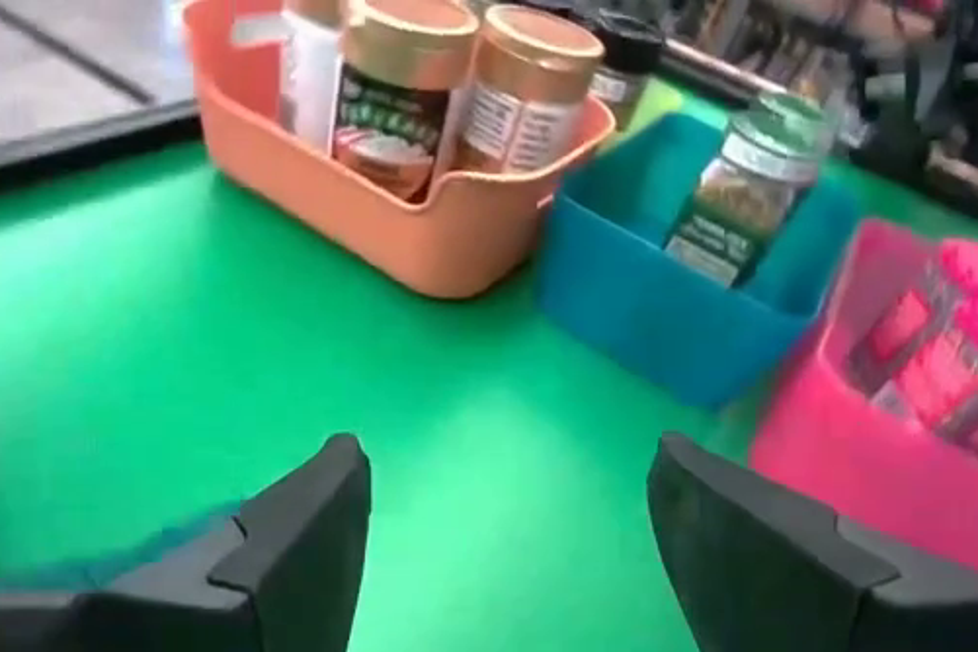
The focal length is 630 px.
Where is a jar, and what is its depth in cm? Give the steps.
Pixel: (762, 168)
Endpoints: (701, 175), (783, 219)
Apparent size = √((783 − 701)² + (219 − 175)²) = 93 px
True size ≈ 4.3 cm
Distance = focal length × true size / apparent size = 630 × 4.3 / 93 = 29.1 cm
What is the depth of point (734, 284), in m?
0.319
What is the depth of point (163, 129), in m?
0.378
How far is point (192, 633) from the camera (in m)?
0.047
